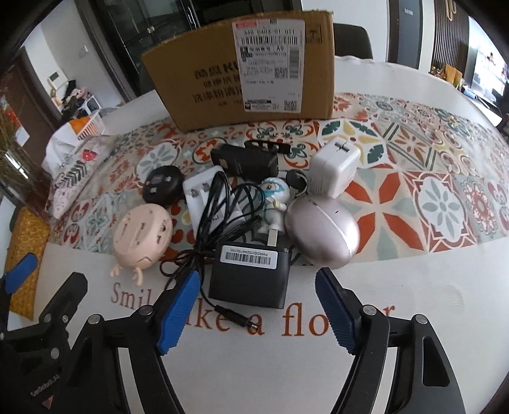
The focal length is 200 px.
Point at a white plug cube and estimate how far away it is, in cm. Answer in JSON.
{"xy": [333, 167], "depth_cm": 13.6}
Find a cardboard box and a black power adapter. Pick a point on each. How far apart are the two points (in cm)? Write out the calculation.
Cardboard box: at (283, 52), depth ~ 15.4 cm
Black power adapter: at (248, 273), depth ~ 12.4 cm
Gap across the image ~ 21.9 cm
Depth gap = 15.4 - 12.4 = 3.0 cm
Distance = sqrt(gap across the image**2 + depth gap**2) = sqrt(21.9**2 + 3.0**2) = 22.1 cm
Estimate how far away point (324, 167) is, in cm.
14.0
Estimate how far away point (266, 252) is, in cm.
12.7
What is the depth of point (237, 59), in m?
0.167
